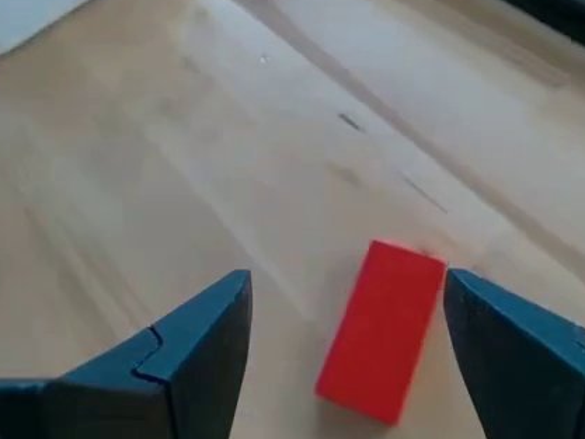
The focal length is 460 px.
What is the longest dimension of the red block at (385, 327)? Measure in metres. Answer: 0.062 m
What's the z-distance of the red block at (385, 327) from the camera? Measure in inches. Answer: 6.5 in
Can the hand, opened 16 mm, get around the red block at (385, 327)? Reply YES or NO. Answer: NO
